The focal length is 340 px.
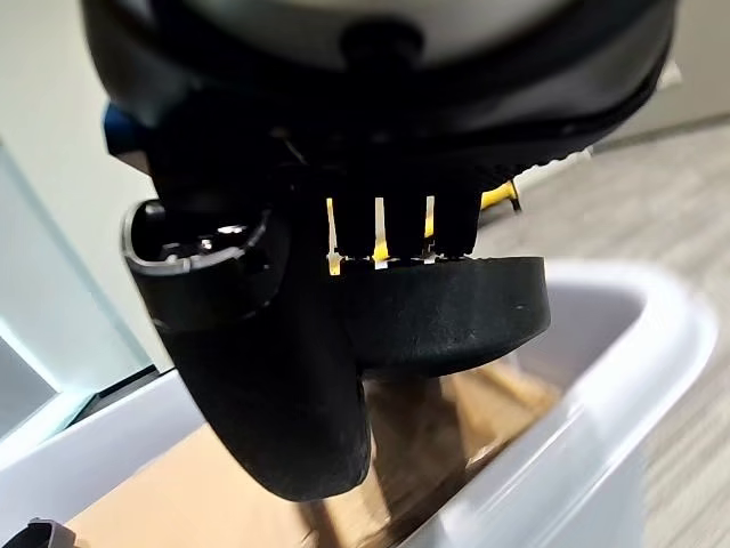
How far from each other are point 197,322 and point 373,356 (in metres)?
0.035

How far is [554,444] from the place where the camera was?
12.0cm

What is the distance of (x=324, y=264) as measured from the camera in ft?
0.234

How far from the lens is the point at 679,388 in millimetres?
146

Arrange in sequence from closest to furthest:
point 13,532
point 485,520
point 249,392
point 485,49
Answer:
point 485,49
point 249,392
point 485,520
point 13,532

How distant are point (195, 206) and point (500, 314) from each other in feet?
0.237

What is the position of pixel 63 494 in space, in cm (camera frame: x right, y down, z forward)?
(-33.1, 23.0, 37.3)

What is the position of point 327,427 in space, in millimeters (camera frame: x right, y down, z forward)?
(-7, 29, 71)

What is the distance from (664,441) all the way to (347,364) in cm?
68.1

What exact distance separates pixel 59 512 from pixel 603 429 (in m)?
0.523

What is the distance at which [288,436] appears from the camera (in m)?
0.072

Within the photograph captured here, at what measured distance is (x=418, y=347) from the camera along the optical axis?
0.076 meters

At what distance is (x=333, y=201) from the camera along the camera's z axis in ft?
0.323

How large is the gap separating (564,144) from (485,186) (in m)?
0.017

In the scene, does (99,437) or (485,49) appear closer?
(485,49)

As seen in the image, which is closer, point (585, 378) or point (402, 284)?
point (402, 284)

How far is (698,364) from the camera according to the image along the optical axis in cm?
15.1

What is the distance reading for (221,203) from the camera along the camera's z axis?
0.207ft

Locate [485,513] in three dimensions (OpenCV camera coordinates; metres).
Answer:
(0.038, 0.071, 0.108)

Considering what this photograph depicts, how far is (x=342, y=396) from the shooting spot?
0.235ft

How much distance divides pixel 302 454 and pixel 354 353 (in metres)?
0.025

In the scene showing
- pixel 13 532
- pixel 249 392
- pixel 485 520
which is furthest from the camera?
pixel 13 532

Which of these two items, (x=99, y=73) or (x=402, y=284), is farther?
(x=402, y=284)
